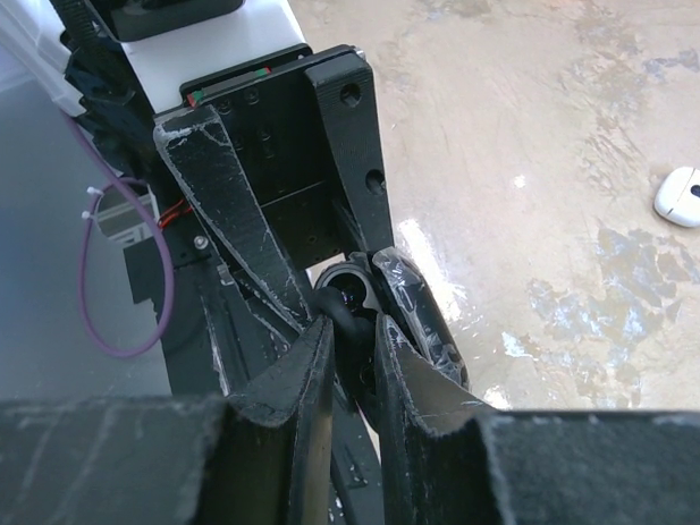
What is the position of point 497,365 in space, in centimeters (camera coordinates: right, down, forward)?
(12.3, 8.6, 36.8)

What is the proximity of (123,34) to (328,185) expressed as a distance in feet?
0.28

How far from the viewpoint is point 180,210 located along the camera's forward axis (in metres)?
0.46

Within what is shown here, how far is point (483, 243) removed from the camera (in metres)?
0.41

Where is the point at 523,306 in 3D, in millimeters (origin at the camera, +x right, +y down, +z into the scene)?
(151, 39, 384)

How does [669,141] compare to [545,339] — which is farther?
[669,141]

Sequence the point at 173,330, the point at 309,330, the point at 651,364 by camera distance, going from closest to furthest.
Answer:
1. the point at 309,330
2. the point at 651,364
3. the point at 173,330

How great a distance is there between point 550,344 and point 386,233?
10.35 inches

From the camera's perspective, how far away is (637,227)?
0.40 m

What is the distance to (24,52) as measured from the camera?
0.31m

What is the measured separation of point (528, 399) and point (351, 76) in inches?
11.98

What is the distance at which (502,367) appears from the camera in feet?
1.20

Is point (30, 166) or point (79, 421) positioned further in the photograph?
point (30, 166)

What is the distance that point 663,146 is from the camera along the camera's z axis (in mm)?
424

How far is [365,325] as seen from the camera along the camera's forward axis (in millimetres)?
144

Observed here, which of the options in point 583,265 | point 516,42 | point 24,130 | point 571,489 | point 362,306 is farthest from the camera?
point 24,130

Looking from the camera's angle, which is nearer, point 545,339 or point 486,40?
point 545,339

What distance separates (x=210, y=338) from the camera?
0.41 m

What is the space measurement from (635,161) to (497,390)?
0.861 feet

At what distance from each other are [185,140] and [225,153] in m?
0.01

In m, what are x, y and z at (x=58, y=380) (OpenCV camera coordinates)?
(-0.274, 0.111, 0.419)

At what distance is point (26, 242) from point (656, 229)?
0.64 m

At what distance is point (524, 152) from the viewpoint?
445 millimetres
